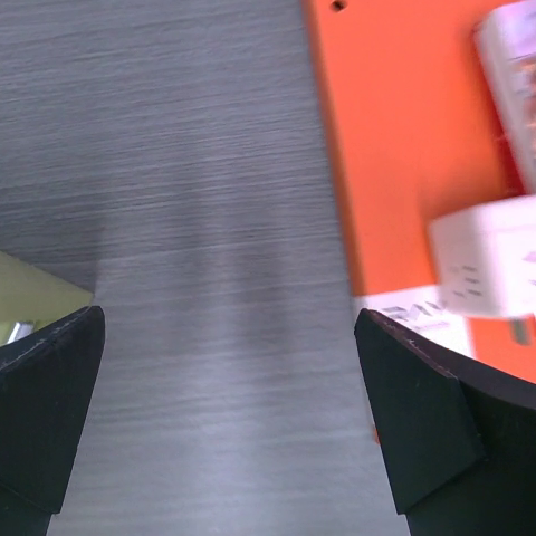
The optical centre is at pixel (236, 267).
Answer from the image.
Find the displacement vector from the gripper fingertips to the white cube-shaped plug adapter, in cm, with components along the camera axes, x forward, y left, z up.
5.9, -13.6, 2.2
How is the orange folder positioned relative to the gripper's fingertips? Answer with x, y, z in cm, where the camera axes are x forward, y left, z up.
11.8, -10.9, 11.1
